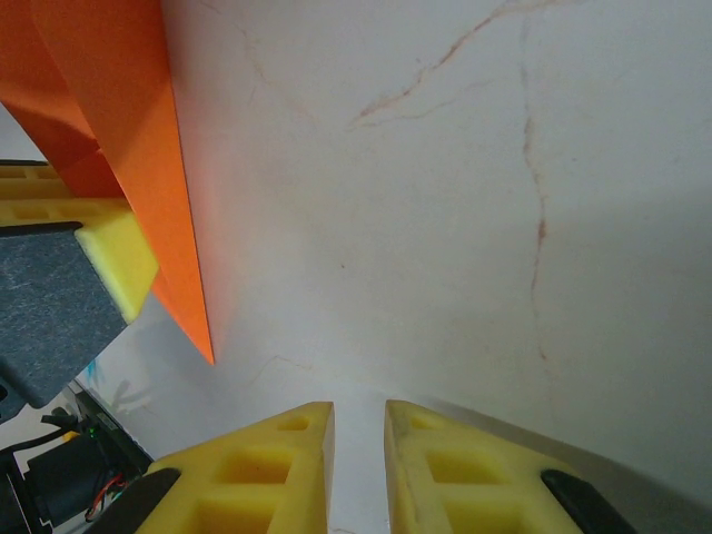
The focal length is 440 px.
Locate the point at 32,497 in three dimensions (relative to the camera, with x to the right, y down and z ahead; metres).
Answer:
(-0.262, 0.188, 0.354)

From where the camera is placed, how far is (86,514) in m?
0.379

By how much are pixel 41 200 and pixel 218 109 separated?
0.058m

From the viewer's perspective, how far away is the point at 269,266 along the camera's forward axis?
0.444 feet

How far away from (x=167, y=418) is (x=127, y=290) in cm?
17.1

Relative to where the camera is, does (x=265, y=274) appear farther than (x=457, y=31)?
Yes

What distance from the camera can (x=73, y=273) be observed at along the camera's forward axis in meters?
0.119

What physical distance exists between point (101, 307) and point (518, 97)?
12.4cm

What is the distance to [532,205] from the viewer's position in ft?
0.239

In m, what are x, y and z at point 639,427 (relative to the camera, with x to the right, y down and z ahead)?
(0.047, 0.026, 0.071)

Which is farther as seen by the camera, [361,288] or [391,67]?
[361,288]

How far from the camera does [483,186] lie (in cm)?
7.8

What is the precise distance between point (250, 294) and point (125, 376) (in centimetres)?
22.7

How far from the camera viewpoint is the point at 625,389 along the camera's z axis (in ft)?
0.233

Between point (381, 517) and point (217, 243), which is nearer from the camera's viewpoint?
point (381, 517)

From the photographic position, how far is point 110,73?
0.122 m

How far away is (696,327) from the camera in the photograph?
0.061 m

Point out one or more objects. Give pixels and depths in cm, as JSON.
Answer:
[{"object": "plane", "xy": [122, 101], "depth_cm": 12.7}]
